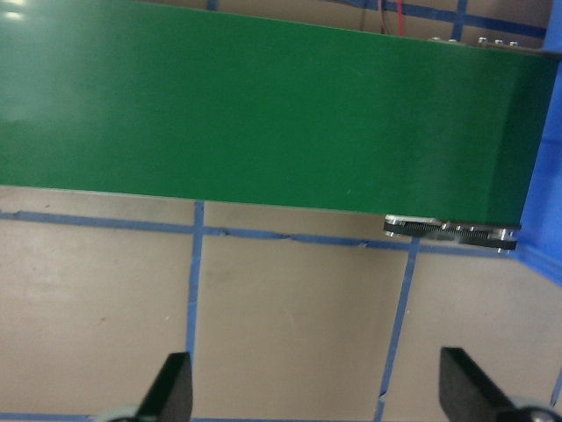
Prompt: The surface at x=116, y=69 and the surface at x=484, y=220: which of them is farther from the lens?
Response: The surface at x=484, y=220.

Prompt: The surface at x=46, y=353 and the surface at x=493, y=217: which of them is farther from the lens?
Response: The surface at x=46, y=353.

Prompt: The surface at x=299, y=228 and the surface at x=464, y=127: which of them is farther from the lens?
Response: The surface at x=299, y=228.

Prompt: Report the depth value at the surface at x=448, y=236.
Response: Roughly 0.390 m.

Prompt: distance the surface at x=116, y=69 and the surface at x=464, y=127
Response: Roughly 0.291 m.

